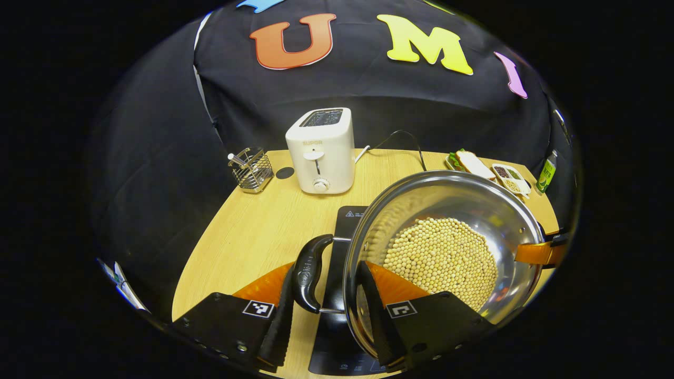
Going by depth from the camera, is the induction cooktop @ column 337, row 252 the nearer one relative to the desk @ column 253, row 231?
Yes
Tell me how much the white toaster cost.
Can't tell from a photo.
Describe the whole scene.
A gripper with orange fingers and black-and-white markers is at a metal pan holding many small, round, pale yellow pieces. Behind it on a light wooden table are a white toaster, a small metal wire basket and a few items on the right. Black fabric hangs at the back with large colourful letters on it.
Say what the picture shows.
A wide fisheye view of a gripper at a metal pan of small pale yellow pieces on a wooden table, with a white toaster and a black cloth backdrop behind.
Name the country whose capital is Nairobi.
Kenya
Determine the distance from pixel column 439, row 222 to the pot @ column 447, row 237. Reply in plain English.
Somewhere around 2.8 cm.
